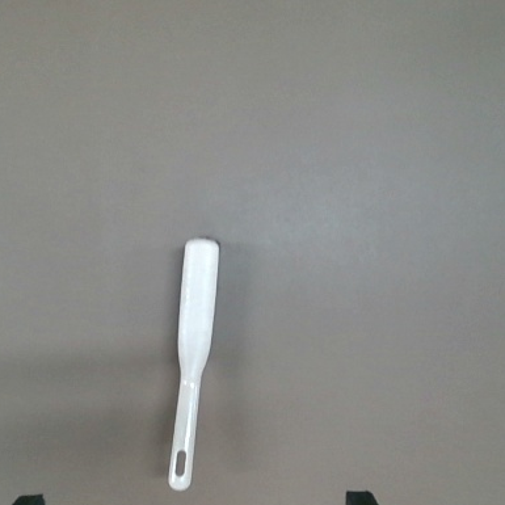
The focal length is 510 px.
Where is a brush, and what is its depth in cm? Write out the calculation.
Location: (192, 353)
Edges: (182, 490), (203, 239)
Apparent span = sqrt((203 - 182)^2 + (490 - 239)^2) = 252 px
Real span ≈ 27.7 cm
Distance = focal length * real span / apparent span = 510 * 27.7 / 252 = 56.1 cm
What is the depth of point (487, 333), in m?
0.63
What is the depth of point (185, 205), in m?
0.61
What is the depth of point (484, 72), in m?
0.60
